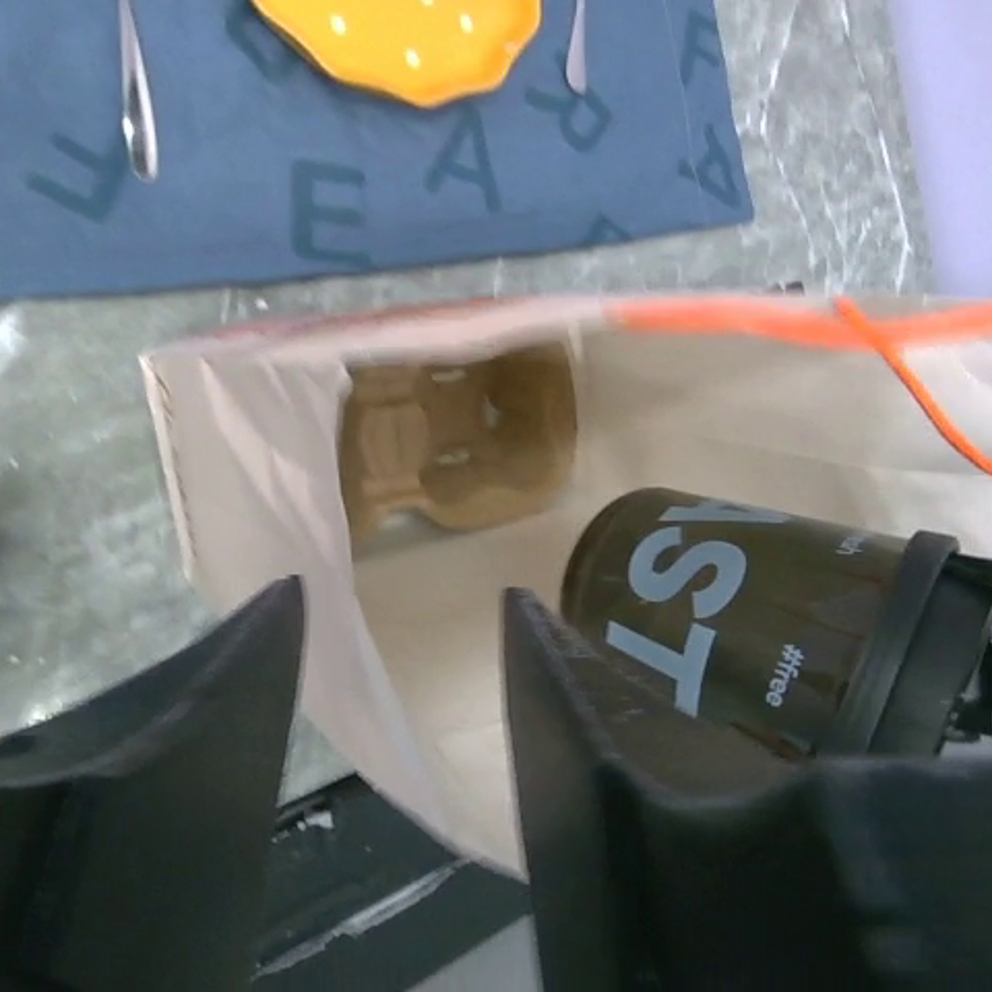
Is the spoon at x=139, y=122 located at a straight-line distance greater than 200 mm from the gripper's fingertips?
Yes.

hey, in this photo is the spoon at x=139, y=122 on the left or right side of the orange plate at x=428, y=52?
Left.

